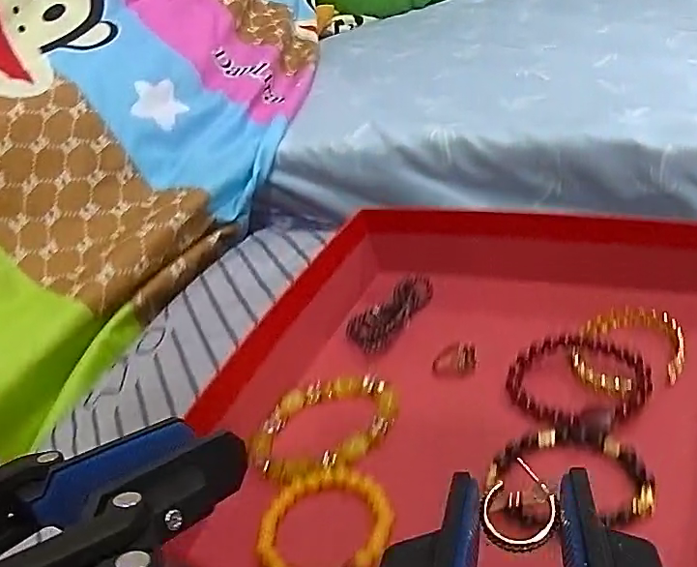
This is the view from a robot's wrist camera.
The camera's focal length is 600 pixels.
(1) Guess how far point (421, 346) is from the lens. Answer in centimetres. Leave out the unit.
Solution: 32.5
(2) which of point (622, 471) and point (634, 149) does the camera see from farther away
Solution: point (634, 149)
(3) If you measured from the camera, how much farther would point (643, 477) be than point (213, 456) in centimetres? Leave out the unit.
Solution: 5.4
